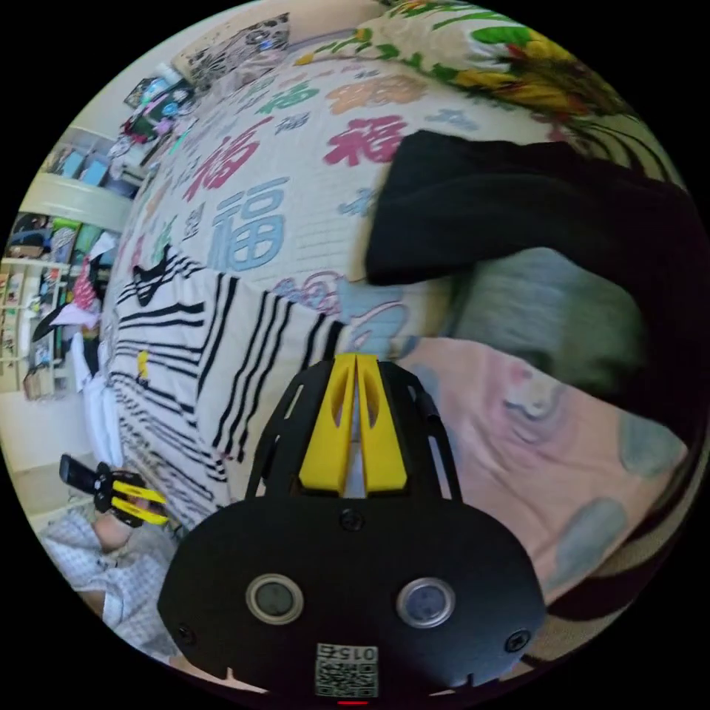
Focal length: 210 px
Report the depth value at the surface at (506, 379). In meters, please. Roughly 0.081m from the viewpoint.
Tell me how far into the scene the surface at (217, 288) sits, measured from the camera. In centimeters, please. About 20.0cm.
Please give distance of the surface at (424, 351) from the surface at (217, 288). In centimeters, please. 22.6cm or so.
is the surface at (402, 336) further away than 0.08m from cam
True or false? true
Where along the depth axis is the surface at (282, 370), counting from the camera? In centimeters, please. Around 18.1cm.
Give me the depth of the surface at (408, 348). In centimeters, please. 13.3cm from the camera.
